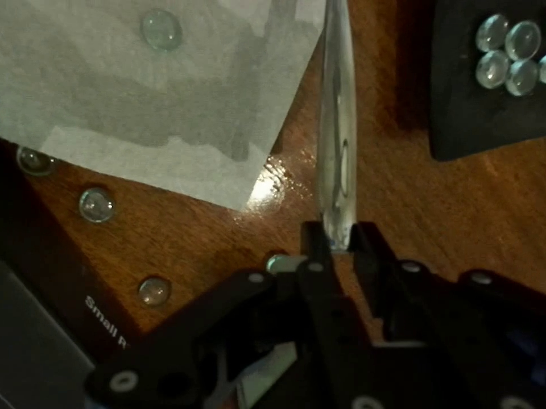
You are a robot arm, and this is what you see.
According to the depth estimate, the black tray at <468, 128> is 0.234 m from the camera.
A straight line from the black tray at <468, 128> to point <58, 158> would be 0.218 m long.
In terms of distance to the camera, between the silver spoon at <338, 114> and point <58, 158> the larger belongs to point <58, 158>.
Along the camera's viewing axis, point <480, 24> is 0.222 m out.
